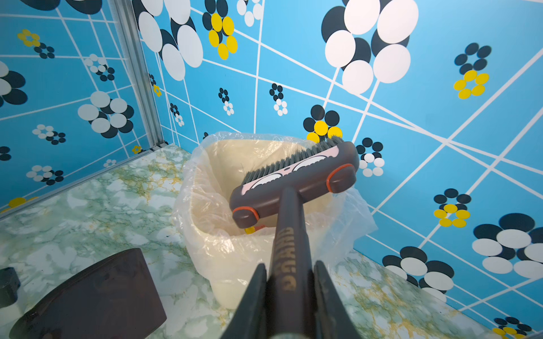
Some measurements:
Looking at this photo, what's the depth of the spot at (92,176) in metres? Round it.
0.59 m
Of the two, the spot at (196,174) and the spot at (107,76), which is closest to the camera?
the spot at (196,174)
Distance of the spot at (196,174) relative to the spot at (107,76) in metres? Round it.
0.57 m
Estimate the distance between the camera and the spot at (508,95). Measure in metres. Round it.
0.27 m
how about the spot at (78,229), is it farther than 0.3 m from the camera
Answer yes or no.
yes
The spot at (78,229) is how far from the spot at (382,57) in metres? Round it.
0.74 m
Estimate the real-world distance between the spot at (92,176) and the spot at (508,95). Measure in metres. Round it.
0.99 m
